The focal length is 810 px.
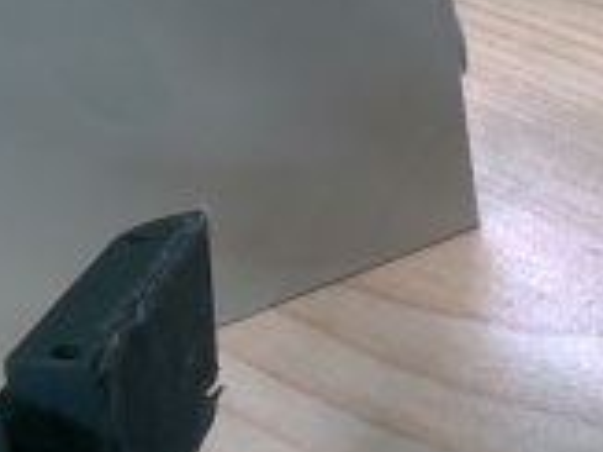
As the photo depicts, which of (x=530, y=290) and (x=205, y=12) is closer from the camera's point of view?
(x=205, y=12)

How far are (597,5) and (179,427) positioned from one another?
0.410 feet

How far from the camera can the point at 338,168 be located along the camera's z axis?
0.409 feet

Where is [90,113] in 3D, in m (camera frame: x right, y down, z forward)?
(-0.024, -0.013, 0.097)

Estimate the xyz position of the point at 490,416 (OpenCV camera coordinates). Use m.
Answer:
(0.031, 0.031, 0.127)

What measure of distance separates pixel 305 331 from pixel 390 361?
1.7 cm

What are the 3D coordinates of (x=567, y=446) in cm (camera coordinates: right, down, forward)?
(4.2, 3.5, 12.1)

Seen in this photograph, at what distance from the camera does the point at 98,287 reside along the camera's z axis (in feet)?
0.27

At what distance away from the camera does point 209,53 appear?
0.304ft

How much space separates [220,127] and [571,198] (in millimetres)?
73

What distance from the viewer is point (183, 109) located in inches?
3.84

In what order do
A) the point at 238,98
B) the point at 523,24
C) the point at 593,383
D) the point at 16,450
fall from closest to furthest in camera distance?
the point at 16,450, the point at 238,98, the point at 593,383, the point at 523,24

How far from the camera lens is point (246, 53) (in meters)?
0.09

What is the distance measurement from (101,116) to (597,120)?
0.312 feet

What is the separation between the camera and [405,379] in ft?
0.44

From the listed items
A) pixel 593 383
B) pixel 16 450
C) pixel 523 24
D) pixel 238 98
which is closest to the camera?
pixel 16 450

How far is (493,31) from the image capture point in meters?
0.17

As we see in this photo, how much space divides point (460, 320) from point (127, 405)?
0.08 metres

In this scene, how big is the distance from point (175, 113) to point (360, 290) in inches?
2.31

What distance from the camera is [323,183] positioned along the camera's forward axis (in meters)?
0.12

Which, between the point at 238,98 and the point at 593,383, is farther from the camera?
the point at 593,383

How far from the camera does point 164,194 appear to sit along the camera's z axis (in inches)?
4.20

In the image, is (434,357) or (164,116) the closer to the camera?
(164,116)
